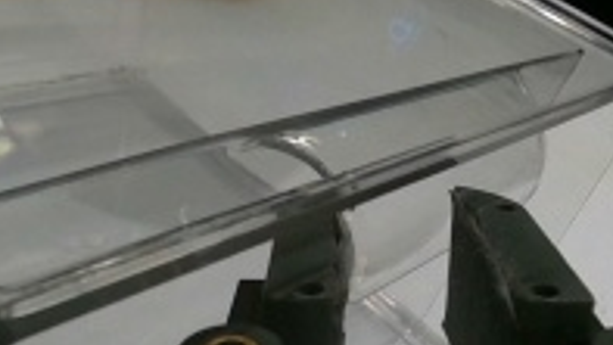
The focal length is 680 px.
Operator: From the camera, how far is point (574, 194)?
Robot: 0.167 m
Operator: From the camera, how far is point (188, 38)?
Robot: 0.284 m
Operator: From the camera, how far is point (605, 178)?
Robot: 0.369 m
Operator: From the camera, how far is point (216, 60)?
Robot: 0.274 m
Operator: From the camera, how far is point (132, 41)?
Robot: 0.312 m
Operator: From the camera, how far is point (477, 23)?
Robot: 0.180 m
